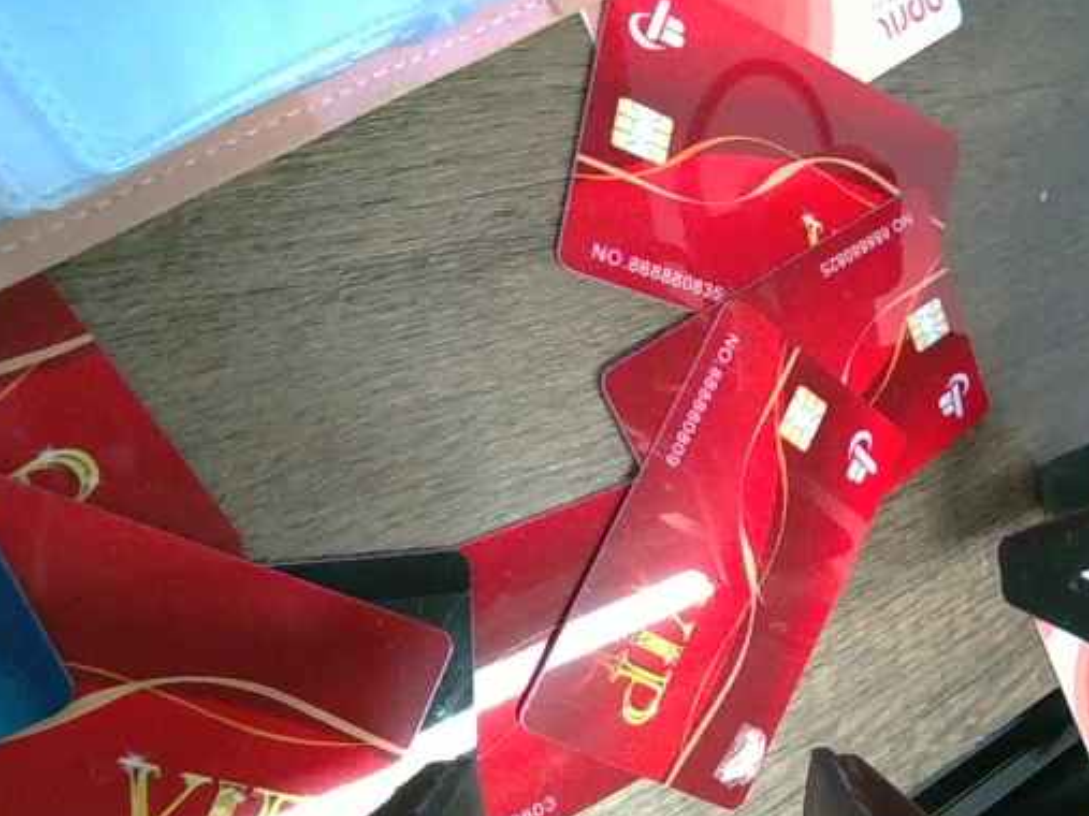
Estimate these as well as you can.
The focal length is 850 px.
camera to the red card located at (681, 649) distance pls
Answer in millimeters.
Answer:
Roughly 156 millimeters.
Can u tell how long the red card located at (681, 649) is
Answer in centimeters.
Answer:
Roughly 8.5 centimeters.
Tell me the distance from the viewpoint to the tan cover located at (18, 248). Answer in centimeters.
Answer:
Roughly 10.1 centimeters.
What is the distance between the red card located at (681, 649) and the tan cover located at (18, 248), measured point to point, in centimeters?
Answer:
Roughly 11.6 centimeters.
